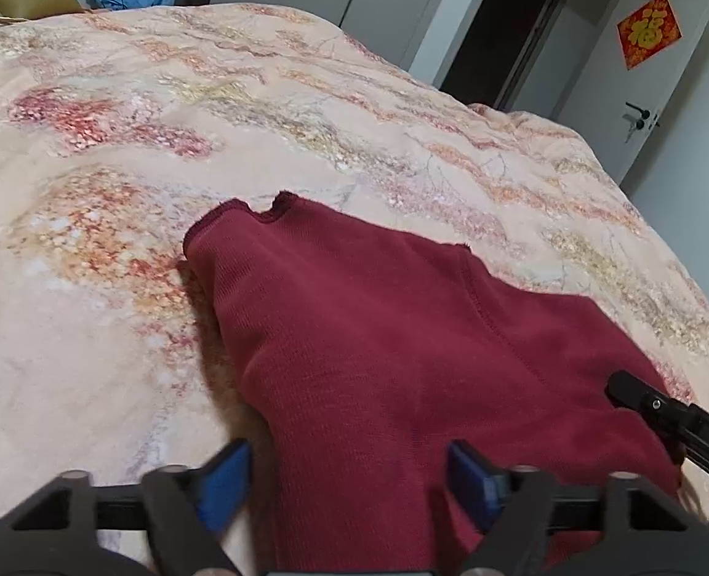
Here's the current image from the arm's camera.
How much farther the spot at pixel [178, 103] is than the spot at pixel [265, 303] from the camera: 28.2 centimeters.
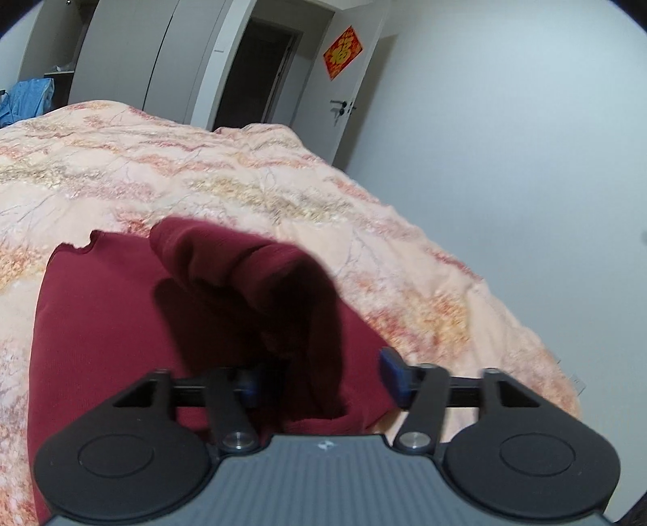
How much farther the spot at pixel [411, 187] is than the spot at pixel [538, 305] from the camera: 80.2 centimeters.
